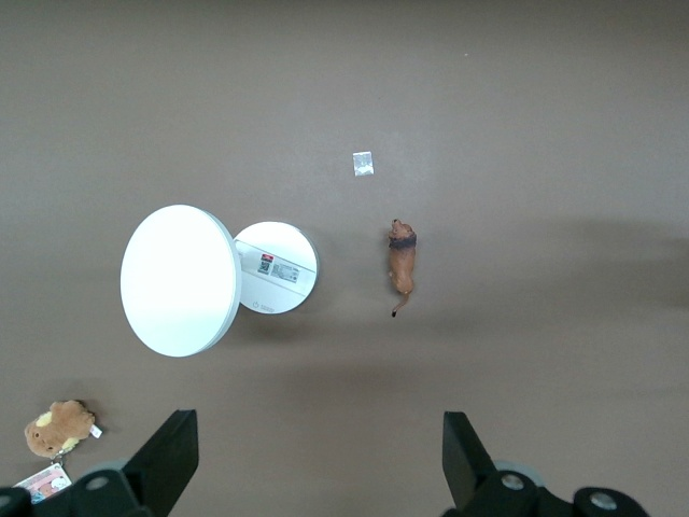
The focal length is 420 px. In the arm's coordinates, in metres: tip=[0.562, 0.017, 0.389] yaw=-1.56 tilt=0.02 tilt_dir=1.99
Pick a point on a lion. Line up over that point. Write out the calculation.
Lion: pixel (403, 268)
Where the gripper would land: (345, 281)
Gap right in the image: about 0.072 m
Gap up in the image: about 0.022 m
Image right, in the arm's axes = (cos(yaw), sin(yaw)) = (cos(-1.56), sin(-1.56)) = (0.011, -1.000)
Image up, in the arm's axes = (-sin(yaw), cos(yaw)) = (1.000, 0.011)
Move = gap right * image right + gap up * image up = 0.072 * (0.011, -1.000) + 0.022 * (1.000, 0.011) = (0.023, -0.072) m
New position = tip + move = (0.562, 0.017) + (0.023, -0.072) = (0.585, -0.055) m
Distance to move = sqrt(0.023^2 + (-0.072)^2) = 0.076 m
Lined up before the move (within 0.02 m)? 0.076 >= 0.02, so no
